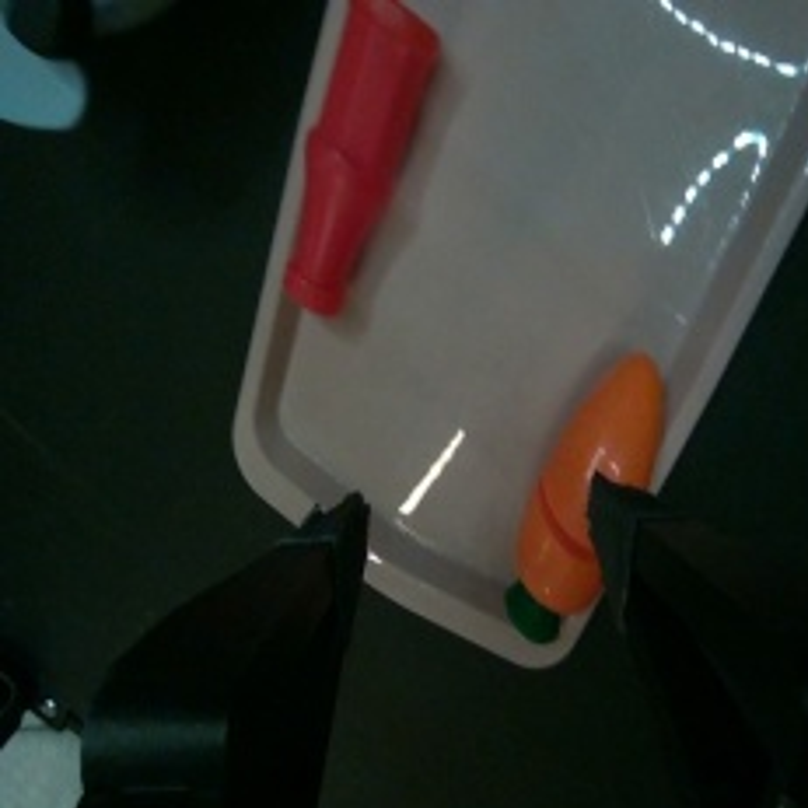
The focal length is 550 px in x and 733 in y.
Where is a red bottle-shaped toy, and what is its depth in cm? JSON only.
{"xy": [386, 57], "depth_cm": 16.5}
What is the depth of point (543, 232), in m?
0.189
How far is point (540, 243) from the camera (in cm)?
19.0
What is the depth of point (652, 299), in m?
0.188
